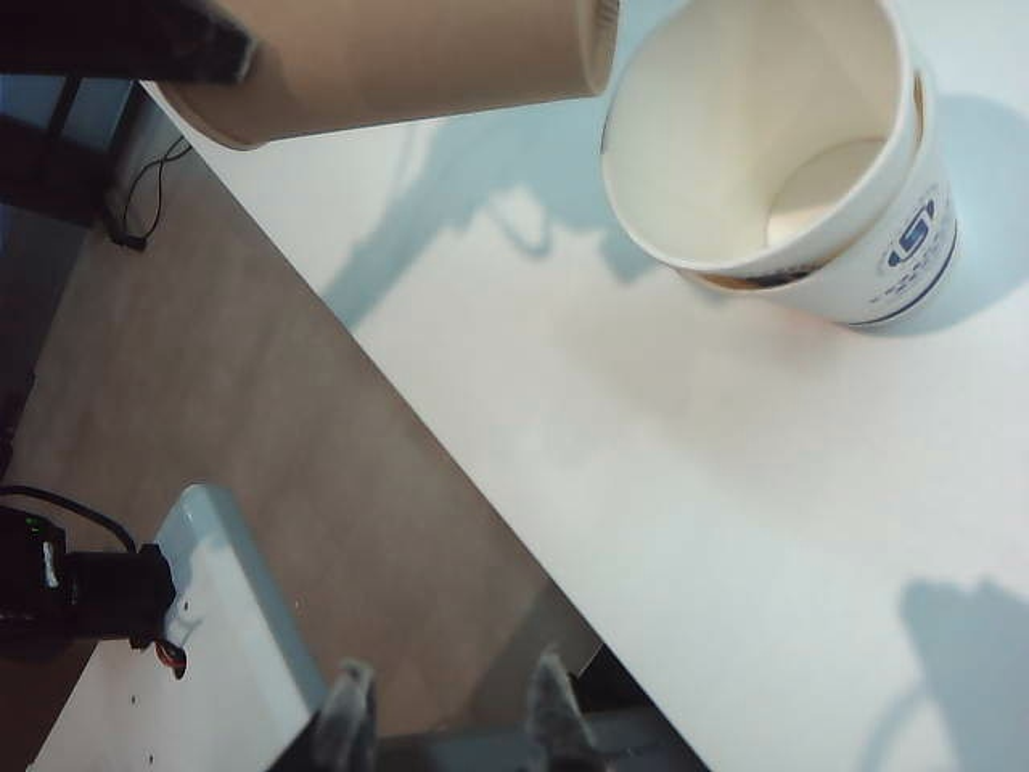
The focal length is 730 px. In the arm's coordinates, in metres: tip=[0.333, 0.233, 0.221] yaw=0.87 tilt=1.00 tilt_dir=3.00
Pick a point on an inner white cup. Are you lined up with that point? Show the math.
Inner white cup: pixel (762, 127)
Where the gripper would land if lowered vertically: (873, 619)
Error right in the picture ≈ 0.004 m
Error up in the picture ≈ 0.135 m
Picture right, in the arm's axes = (cos(yaw), sin(yaw)) = (cos(0.87), sin(0.87)) = (0.645, 0.764)
Picture up, in the arm's axes = (-sin(yaw), cos(yaw)) = (-0.764, 0.645)
Move = error right × picture right + error up × picture up = 0.004 × (0.645, 0.764) + 0.135 × (-0.764, 0.645) = (-0.101, 0.090) m
Target = tip + move = (0.333, 0.233) + (-0.101, 0.090) = (0.232, 0.323) m
Length of the move = √((-0.101)² + 0.090²) = 0.135 m
Lined up (within 0.02 m)? 0.135 ≥ 0.02, so no
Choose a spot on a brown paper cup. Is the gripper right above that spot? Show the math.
Brown paper cup: pixel (338, 65)
Where the gripper would land if lowered vertically: (873, 619)
Error right in the picture ≈ -0.046 m
Error up in the picture ≈ 0.115 m
Picture right, in the arm's axes = (cos(yaw), sin(yaw)) = (cos(0.87), sin(0.87)) = (0.645, 0.764)
Picture up, in the arm's axes = (-sin(yaw), cos(yaw)) = (-0.764, 0.645)
Move = error right × picture right + error up × picture up = -0.046 × (0.645, 0.764) + 0.115 × (-0.764, 0.645) = (-0.118, 0.039) m
Target = tip + move = (0.333, 0.233) + (-0.118, 0.039) = (0.215, 0.272) m
Length of the move = √((-0.118)² + 0.039²) = 0.124 m
Lined up (within 0.02 m)? 0.124 ≥ 0.02, so no
